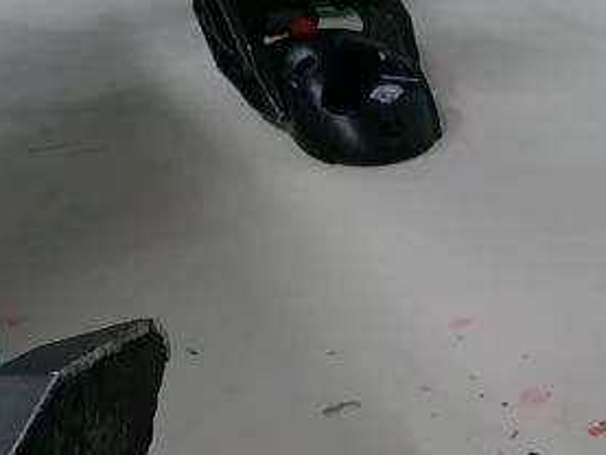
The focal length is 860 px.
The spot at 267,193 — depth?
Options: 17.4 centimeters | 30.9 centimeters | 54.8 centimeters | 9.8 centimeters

30.9 centimeters

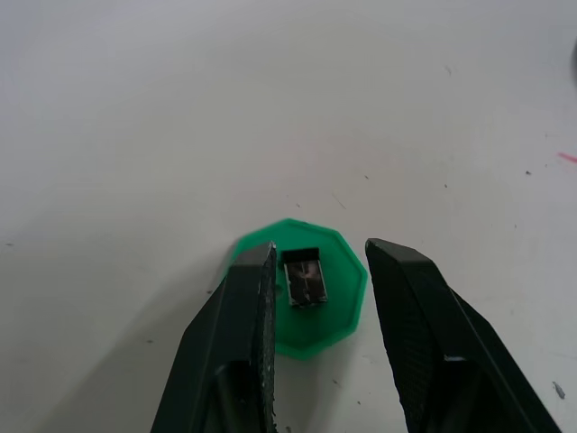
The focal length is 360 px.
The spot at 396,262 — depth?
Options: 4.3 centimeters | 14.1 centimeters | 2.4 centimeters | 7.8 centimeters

7.8 centimeters

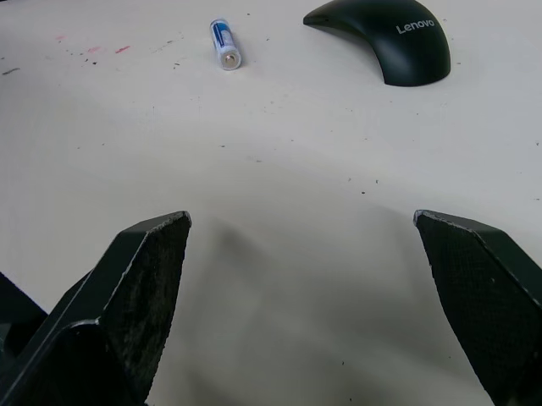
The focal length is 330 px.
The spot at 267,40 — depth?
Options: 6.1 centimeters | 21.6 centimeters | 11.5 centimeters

21.6 centimeters

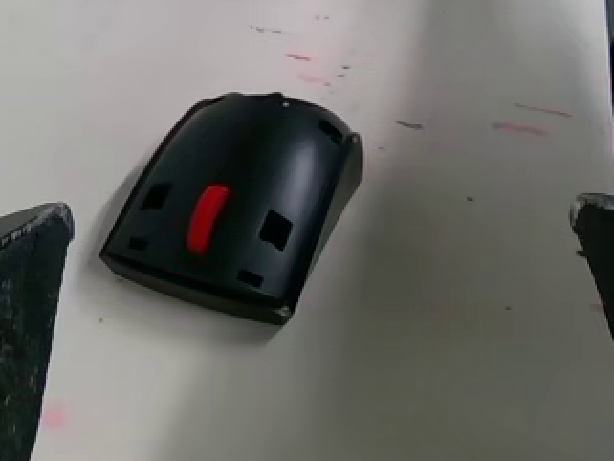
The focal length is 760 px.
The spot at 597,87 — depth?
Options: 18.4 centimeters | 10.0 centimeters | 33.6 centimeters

33.6 centimeters

